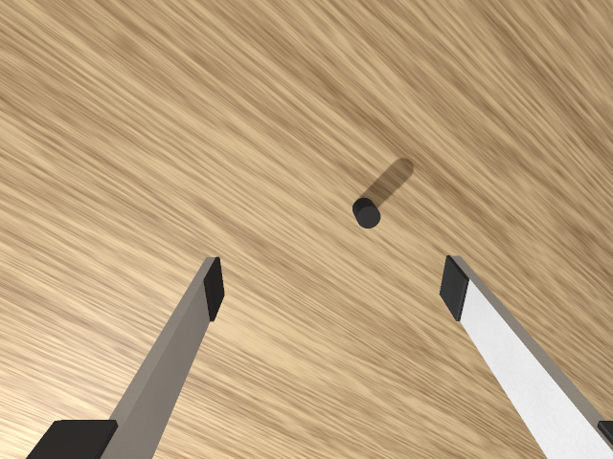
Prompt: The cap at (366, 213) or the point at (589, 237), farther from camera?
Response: the point at (589, 237)

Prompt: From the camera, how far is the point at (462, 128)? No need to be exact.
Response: around 22 cm

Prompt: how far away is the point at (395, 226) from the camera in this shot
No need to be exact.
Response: around 25 cm

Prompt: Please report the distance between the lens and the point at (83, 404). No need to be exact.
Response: around 31 cm

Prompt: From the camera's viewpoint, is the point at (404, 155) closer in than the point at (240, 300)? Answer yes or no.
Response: yes

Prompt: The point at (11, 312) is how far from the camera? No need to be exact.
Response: around 27 cm

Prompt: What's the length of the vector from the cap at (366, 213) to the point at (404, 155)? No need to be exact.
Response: around 5 cm

